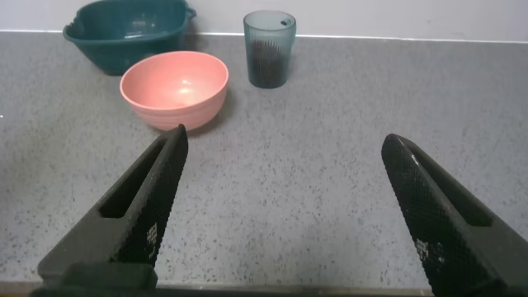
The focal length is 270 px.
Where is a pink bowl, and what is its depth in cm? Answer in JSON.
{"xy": [173, 86], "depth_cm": 43.8}
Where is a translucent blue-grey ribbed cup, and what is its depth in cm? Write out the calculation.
Position in the image: (277, 37)
Opposite edges: (246, 49), (290, 49)
Apparent span = 290 - 246 = 44 px
Physical span ≈ 7.3 cm
Depth = focal length * physical span / apparent span = 270 * 7.3 / 44 = 44.8 cm
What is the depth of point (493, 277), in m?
0.062
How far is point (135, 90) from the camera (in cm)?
39.0
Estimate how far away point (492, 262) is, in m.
0.065
